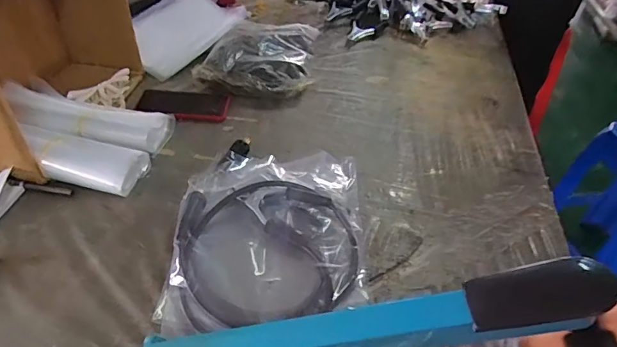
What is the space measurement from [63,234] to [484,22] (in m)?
1.152

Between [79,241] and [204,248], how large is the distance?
0.175 metres

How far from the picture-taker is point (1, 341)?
48.3cm

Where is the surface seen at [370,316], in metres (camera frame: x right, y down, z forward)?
(0.046, 0.106, 0.327)

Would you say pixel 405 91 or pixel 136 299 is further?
pixel 405 91

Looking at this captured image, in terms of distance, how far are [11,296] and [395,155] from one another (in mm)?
592

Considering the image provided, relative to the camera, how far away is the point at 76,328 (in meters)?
0.496

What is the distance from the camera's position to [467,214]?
0.665m

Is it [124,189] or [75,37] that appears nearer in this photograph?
[124,189]

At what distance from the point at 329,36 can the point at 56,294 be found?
0.847 meters

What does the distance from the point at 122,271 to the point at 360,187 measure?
0.360 meters

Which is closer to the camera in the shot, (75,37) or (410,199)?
(410,199)

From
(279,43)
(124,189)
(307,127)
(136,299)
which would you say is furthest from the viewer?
(279,43)

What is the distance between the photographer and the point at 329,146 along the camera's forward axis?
766 mm

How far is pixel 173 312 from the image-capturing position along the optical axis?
51.0 cm

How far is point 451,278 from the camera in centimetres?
57.1

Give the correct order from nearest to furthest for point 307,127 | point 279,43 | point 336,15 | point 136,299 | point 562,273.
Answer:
1. point 562,273
2. point 136,299
3. point 307,127
4. point 279,43
5. point 336,15

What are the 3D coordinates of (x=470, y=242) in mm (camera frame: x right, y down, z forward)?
(230, 98, 623)

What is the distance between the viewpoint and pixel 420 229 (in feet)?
2.078

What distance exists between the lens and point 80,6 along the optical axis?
0.821m

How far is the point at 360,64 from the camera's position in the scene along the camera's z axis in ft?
3.305

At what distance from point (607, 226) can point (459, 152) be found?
118.0 cm

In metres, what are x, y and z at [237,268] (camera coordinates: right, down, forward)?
(-0.090, 0.120, 0.556)
